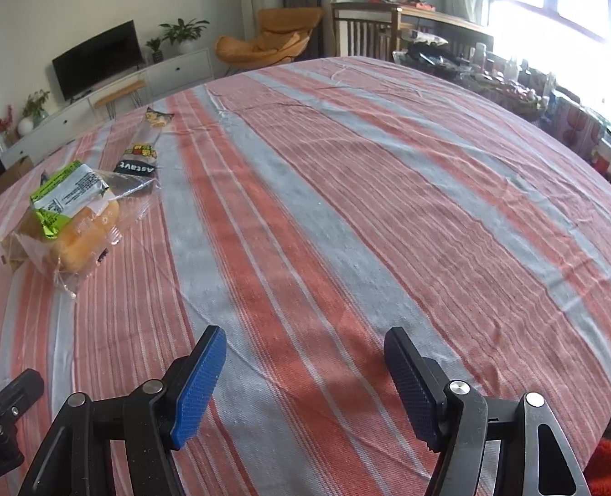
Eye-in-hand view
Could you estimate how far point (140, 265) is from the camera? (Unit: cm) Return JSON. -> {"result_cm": 16.4}
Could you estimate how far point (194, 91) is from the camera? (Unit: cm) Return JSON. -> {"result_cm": 44.9}
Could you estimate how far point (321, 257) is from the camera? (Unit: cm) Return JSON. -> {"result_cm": 15.9}
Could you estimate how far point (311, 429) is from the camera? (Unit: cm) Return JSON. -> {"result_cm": 9.8}
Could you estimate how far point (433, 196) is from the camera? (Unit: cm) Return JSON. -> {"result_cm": 19.2}
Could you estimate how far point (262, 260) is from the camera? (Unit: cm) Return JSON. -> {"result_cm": 16.1}
